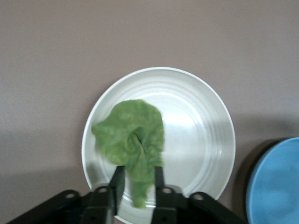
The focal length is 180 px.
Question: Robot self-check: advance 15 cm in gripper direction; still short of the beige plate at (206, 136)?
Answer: no

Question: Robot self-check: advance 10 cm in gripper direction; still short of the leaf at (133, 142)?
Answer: no

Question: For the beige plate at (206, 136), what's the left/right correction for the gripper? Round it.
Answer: right 9 cm

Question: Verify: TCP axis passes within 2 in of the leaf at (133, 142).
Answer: yes

